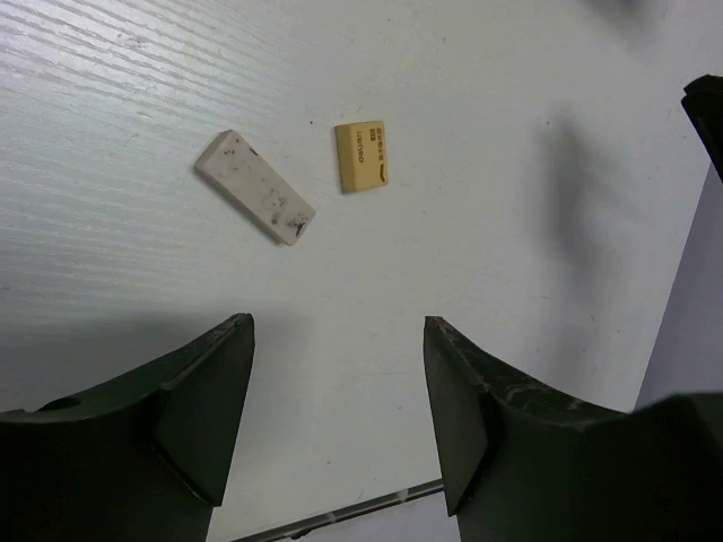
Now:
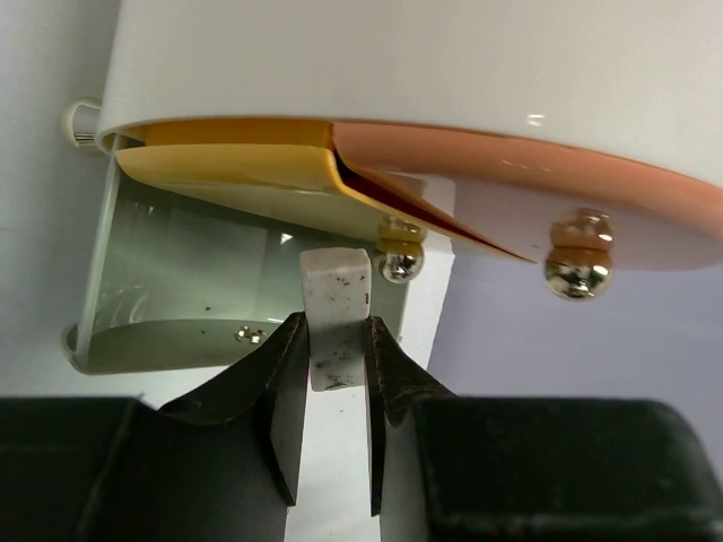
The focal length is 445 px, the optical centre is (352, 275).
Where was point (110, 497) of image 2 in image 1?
on the gripper
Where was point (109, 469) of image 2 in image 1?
on the gripper
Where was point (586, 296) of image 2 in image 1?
out of view
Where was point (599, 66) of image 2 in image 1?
out of view
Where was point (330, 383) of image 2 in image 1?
moved
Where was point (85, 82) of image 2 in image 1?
out of view
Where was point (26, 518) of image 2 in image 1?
on the gripper
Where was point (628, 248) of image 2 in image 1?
out of view
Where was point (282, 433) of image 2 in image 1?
on the gripper
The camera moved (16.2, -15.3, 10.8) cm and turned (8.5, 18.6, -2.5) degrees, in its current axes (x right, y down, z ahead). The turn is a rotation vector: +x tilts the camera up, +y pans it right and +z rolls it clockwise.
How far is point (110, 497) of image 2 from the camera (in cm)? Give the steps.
Same point in image 1: it moves with the camera, so can't triangulate
Depth by eye ≈ 3.7 cm
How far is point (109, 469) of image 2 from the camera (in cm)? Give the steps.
Same point in image 1: it moves with the camera, so can't triangulate
Depth by eye ≈ 3.7 cm
